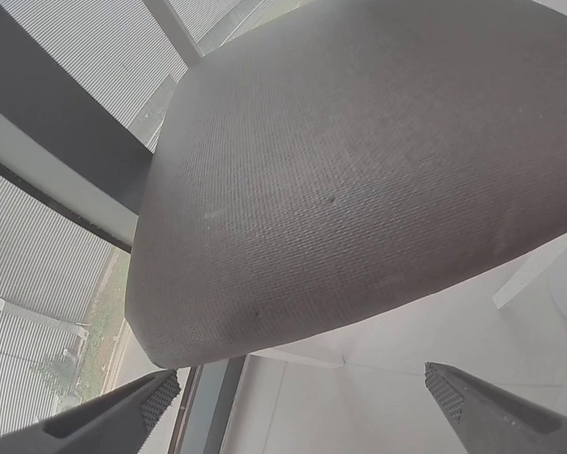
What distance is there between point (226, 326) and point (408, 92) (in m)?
0.150

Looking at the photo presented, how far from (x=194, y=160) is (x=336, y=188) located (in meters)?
0.107

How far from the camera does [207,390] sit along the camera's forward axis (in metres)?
0.486

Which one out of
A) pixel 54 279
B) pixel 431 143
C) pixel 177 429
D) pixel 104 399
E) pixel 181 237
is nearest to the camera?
pixel 104 399

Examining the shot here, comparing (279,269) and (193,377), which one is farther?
(193,377)

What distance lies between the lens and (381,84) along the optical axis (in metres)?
0.136

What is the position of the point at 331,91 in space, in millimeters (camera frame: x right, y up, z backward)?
(28, 82, -150)

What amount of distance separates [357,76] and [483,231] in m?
0.116

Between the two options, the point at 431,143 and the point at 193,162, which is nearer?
the point at 431,143

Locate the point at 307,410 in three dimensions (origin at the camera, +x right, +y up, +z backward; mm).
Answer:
(45, -358, -452)

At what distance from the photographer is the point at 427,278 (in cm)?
9.8

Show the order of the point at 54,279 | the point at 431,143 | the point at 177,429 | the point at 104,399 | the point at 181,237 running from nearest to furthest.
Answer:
the point at 104,399 → the point at 431,143 → the point at 181,237 → the point at 54,279 → the point at 177,429

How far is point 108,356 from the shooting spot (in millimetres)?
373

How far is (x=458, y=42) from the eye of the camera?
0.442 feet

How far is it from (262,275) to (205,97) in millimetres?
196

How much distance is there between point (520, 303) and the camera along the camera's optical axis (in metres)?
0.379

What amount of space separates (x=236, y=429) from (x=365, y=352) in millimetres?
325

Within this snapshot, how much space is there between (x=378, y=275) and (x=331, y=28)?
0.718ft

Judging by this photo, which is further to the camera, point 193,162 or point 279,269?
point 193,162

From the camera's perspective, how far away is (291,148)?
139 millimetres

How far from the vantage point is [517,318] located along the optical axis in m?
0.370

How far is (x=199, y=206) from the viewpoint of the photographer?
15.0 centimetres

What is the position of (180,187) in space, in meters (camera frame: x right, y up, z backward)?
(-0.067, 0.026, -0.168)
